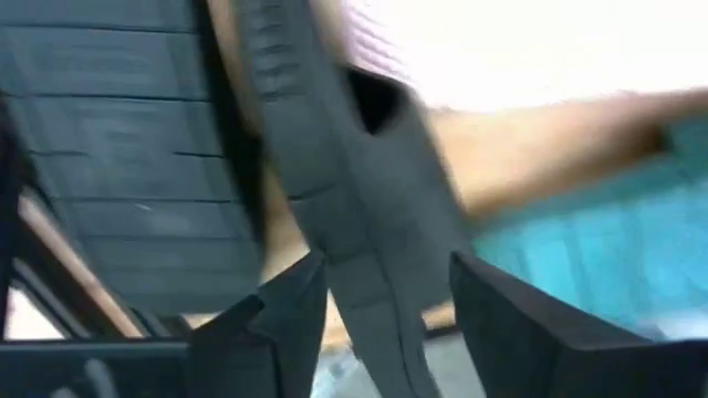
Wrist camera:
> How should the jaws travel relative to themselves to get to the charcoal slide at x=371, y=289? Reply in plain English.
To get to the charcoal slide at x=371, y=289: 0.5 cm left, 2.5 cm down and 2.5 cm forward.
